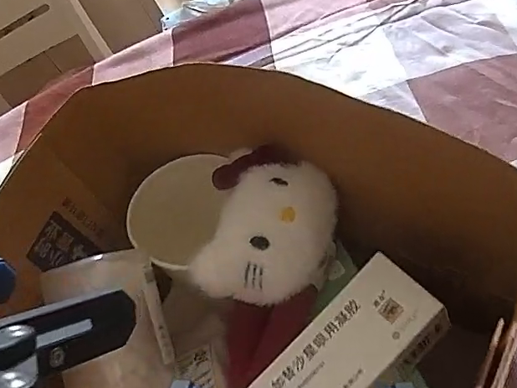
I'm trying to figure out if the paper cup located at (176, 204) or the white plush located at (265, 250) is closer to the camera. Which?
Closer: the white plush
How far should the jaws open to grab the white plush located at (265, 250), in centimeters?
About 5.0 centimeters across.
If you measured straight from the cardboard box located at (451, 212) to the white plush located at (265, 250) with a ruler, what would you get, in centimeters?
About 7.8 centimeters apart.
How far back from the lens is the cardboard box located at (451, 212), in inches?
It's roughly 7.5 inches from the lens.
